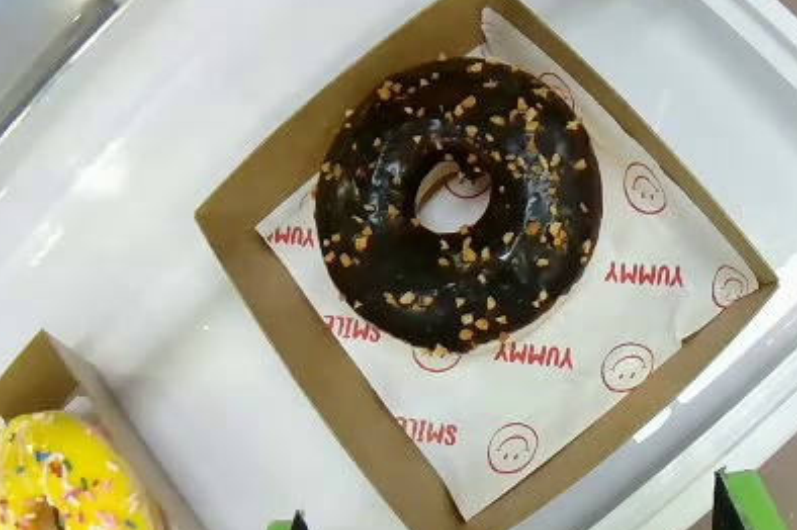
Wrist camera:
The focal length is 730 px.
Q: Out of the chocolate donut located at (x=452, y=292) and the cardboard box located at (x=286, y=160), which is larger in reality? Format: JSON
A: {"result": "cardboard box"}
Q: quick one: does the chocolate donut located at (x=452, y=292) move right or left to get to the yellow donut located at (x=69, y=524)? Format: JSON
A: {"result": "left"}
Q: Horizontally in the image, is the cardboard box located at (x=286, y=160) on the left or the right of the chocolate donut located at (x=452, y=292)? Format: JSON
A: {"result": "left"}
Q: In image coordinates, must the chocolate donut located at (x=452, y=292) move up or down to reach the yellow donut located at (x=69, y=524)? Format: JSON
A: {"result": "down"}
Q: If someone slid the yellow donut located at (x=69, y=524) over to the cardboard box located at (x=286, y=160), would it travel up or down in the frame? Format: JSON
A: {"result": "up"}
